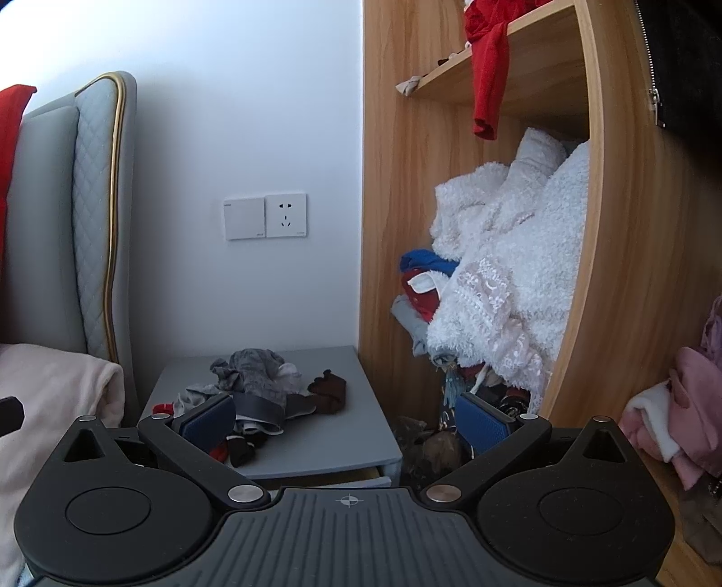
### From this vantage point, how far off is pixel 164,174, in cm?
62.4 cm.

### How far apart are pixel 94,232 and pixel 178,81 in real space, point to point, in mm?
371 mm.

